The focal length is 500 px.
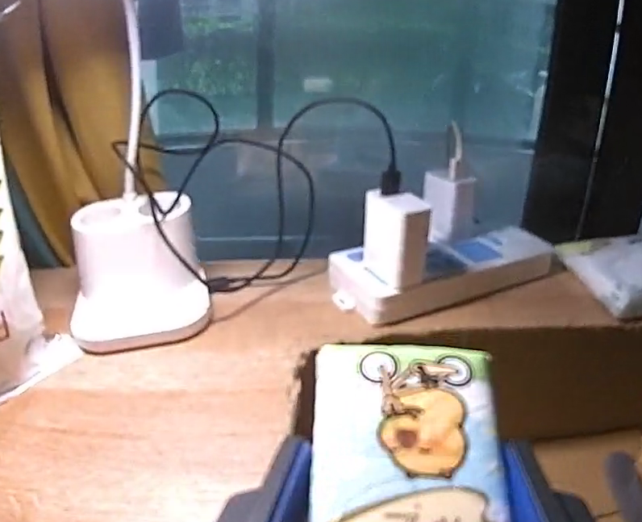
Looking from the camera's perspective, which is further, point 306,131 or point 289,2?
point 306,131

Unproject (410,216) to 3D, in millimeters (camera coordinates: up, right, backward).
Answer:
(29, 57, -312)

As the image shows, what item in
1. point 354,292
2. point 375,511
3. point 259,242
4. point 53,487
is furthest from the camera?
point 259,242

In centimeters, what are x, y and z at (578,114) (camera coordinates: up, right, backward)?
(17.4, 28.0, -48.6)

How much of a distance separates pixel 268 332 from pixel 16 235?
0.182 m

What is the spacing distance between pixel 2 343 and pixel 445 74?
1.513 feet

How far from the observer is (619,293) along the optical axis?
339 millimetres

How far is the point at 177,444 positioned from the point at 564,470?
20.1 cm

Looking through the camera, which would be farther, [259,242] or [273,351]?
[259,242]

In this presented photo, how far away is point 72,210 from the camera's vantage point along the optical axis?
1.228 ft

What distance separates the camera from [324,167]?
51.5 cm

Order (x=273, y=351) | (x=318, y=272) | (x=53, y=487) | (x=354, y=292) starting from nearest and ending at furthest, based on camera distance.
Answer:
(x=53, y=487) < (x=273, y=351) < (x=354, y=292) < (x=318, y=272)

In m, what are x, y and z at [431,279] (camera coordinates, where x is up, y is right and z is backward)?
(-0.013, 0.078, -0.346)

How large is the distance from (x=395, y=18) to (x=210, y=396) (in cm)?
38.9

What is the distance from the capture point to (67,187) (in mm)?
360

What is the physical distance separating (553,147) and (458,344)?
40.3cm

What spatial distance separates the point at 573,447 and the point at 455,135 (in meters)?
0.261

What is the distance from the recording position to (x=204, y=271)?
383mm

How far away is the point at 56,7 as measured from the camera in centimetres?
29.1

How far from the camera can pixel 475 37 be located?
0.465 m

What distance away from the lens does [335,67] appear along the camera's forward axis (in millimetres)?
471

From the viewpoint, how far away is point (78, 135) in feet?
1.133

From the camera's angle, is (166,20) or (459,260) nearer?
(459,260)
